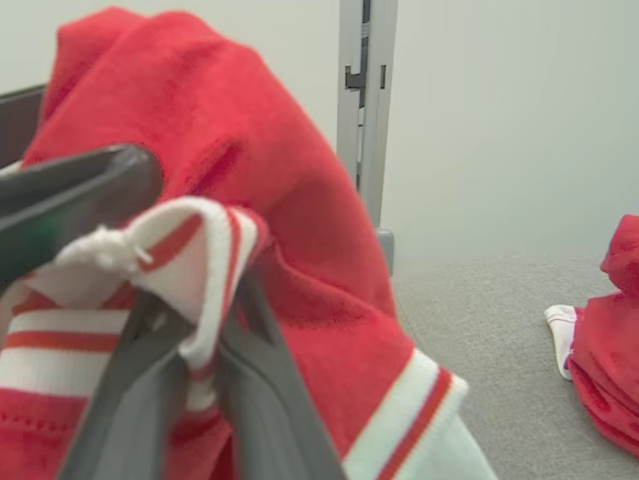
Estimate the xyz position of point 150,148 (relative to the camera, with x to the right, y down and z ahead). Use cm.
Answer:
(-2.9, -1.6, 9.0)

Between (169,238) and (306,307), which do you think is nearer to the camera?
(169,238)

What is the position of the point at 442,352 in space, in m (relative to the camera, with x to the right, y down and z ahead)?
(0.093, 0.089, 0.469)

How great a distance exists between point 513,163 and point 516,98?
9.9 centimetres

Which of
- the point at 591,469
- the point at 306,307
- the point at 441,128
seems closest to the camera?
the point at 306,307

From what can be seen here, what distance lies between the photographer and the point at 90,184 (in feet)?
0.257

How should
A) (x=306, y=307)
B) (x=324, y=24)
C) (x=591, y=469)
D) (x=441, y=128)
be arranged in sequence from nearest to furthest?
(x=306, y=307) → (x=591, y=469) → (x=324, y=24) → (x=441, y=128)

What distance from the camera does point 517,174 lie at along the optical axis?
919 mm

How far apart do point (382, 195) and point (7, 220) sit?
850 mm

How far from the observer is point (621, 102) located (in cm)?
89.2

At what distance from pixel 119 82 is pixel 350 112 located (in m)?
0.784

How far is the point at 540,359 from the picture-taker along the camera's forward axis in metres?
0.432

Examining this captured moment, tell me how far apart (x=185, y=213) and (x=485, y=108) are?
2.809 ft

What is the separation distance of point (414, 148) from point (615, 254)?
1.780 ft

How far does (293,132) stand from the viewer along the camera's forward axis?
0.331ft

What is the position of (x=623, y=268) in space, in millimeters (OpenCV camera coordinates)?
(167, 16, 355)

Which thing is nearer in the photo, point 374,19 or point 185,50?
point 185,50

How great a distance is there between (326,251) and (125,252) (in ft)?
0.150

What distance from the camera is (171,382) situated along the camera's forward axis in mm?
74

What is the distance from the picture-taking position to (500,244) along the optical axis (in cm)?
95.8

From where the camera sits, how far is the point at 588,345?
37.0cm

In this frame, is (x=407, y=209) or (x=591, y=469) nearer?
(x=591, y=469)

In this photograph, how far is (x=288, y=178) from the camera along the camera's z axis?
10.2cm
